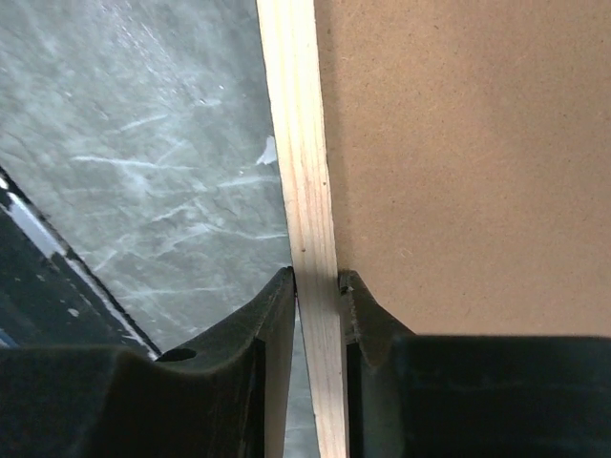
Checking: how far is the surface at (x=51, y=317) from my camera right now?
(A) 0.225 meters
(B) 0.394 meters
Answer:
(A) 0.225 meters
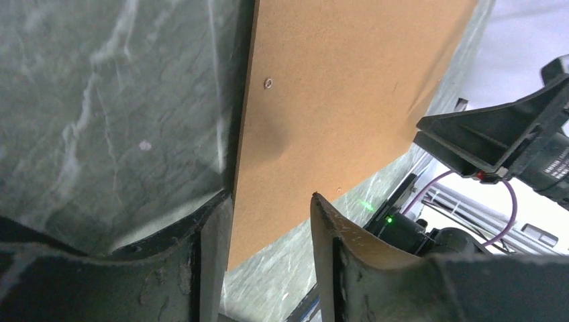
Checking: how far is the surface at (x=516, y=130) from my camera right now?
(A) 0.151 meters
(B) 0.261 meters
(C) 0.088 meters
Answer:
(B) 0.261 meters
